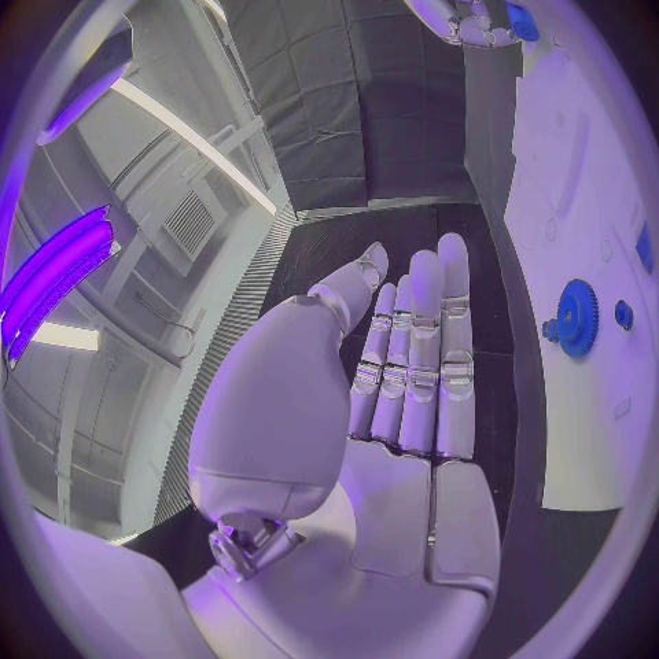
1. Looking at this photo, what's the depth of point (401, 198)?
109.3 cm
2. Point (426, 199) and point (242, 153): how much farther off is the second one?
79.2 cm
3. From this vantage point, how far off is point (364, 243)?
100.4 cm
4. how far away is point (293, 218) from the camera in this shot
143.8 cm
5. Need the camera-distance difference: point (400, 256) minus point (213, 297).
-40.9 cm
